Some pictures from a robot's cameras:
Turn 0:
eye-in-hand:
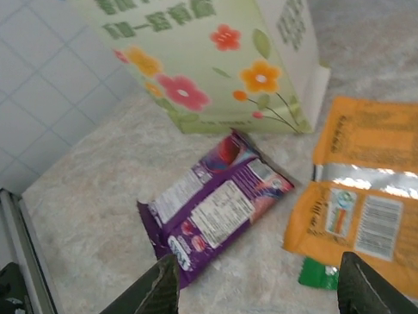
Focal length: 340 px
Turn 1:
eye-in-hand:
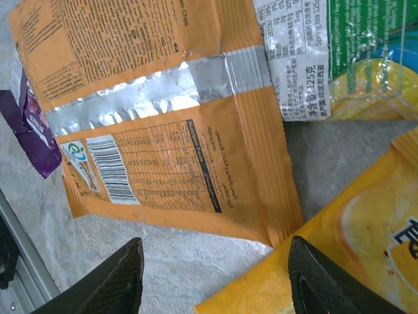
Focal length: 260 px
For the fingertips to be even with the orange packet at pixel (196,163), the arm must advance 29 mm.
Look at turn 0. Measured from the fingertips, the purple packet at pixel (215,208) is 268 mm away.
